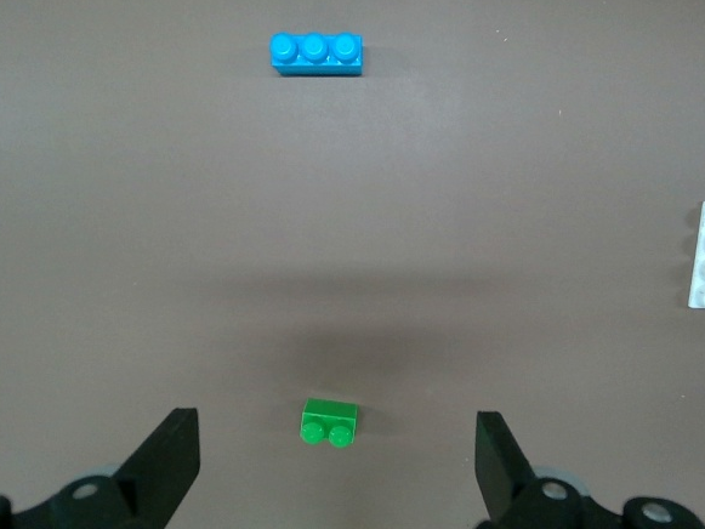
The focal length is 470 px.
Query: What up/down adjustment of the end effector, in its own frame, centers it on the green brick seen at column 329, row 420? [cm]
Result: Down: 17.4 centimeters
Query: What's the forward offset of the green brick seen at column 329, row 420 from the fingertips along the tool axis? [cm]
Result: ~36.2 centimeters
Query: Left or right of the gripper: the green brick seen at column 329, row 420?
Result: Left
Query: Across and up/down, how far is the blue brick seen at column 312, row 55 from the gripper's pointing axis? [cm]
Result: Left: 4.8 centimeters, up: 22.5 centimeters
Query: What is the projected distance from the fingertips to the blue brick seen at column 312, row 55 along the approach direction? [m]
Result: ~0.334 meters
